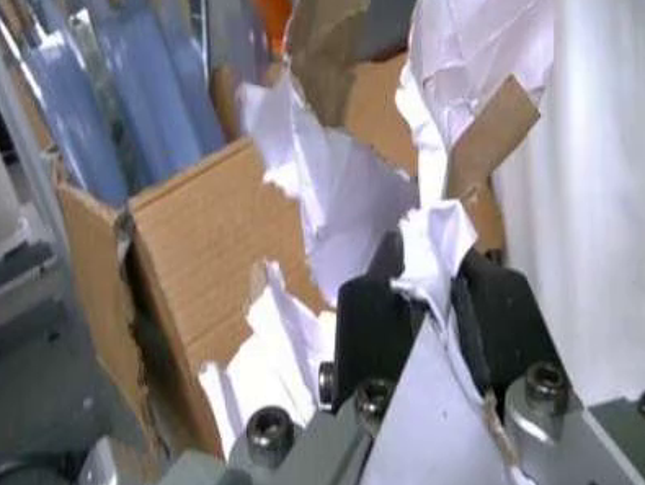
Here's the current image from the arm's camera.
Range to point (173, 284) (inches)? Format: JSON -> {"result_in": 17.5}
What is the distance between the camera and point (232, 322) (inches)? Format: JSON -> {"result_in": 18.0}
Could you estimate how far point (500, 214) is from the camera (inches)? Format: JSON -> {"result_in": 21.2}
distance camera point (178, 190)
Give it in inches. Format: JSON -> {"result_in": 17.9}
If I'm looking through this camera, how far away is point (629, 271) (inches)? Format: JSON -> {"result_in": 17.2}
